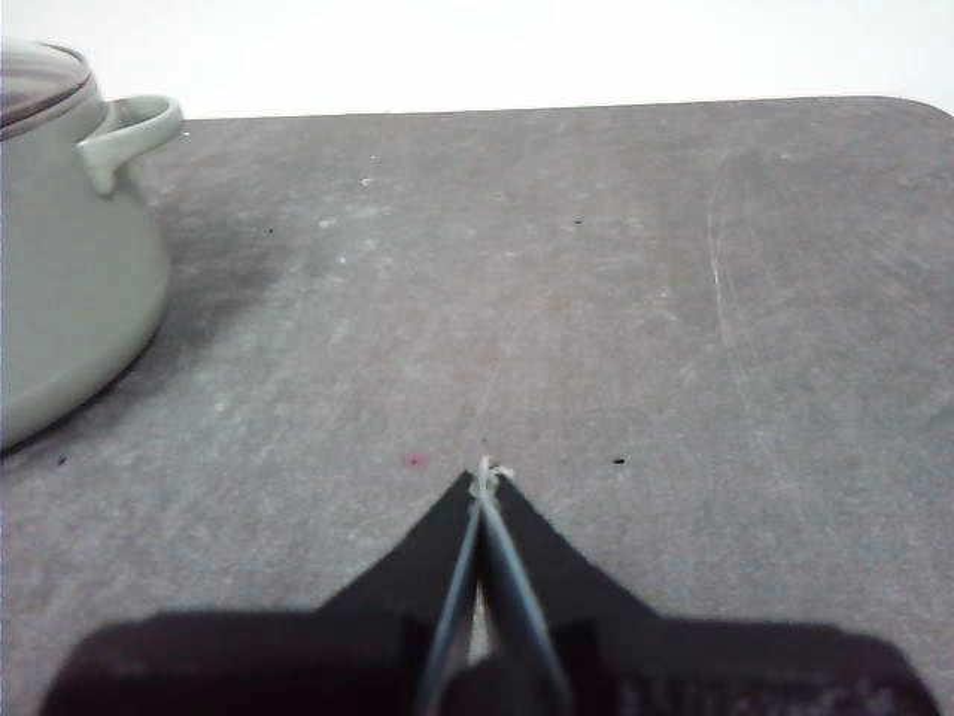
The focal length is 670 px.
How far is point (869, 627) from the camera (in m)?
0.22
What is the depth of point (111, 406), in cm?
33.0
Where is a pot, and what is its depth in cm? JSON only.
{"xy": [67, 269], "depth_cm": 28.7}
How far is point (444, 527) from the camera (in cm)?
10.1
